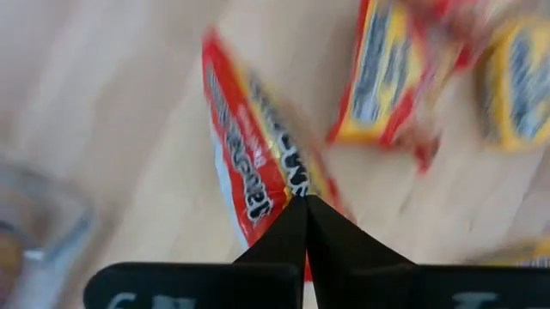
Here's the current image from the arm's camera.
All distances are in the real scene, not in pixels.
(1) Based on this photo, what's the distance between pixel 64,46 and pixel 125,148? Roughly is fine.
Solution: About 88 millimeters
(2) camera to pixel 442,102 distance pls
Roughly is fine.
Solution: About 282 millimeters
(3) Looking at this photo, what's the depth of pixel 51,274? Roughly is fine.
Solution: About 212 millimeters
(4) Estimate depth: pixel 232,233. Roughly is fine.
Solution: About 248 millimeters
(5) Pixel 125,148 — depth? Roughly is fine.
Solution: About 224 millimeters
